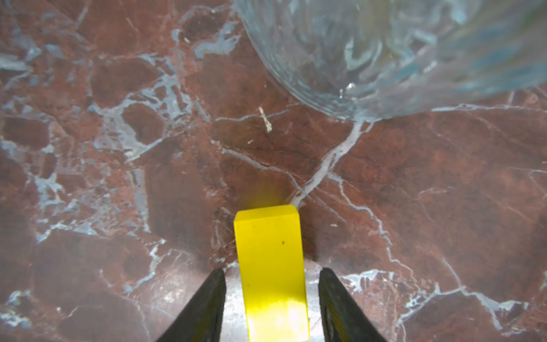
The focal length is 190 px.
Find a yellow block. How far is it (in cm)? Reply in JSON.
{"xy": [268, 239], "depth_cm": 8.5}
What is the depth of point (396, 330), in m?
0.113
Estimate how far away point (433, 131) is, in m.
0.102
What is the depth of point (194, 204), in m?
0.099
